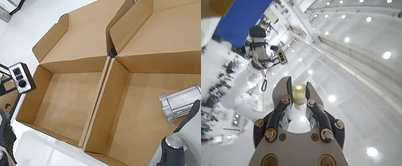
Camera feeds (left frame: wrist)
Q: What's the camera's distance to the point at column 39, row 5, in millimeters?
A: 3194
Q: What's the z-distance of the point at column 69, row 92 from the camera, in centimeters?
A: 52.3
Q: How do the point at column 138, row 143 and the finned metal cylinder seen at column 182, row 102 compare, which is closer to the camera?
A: finned metal cylinder seen at column 182, row 102
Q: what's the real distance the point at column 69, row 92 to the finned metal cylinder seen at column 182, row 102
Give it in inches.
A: 13.9
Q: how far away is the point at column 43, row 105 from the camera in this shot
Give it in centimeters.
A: 57.4
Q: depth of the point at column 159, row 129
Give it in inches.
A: 12.0
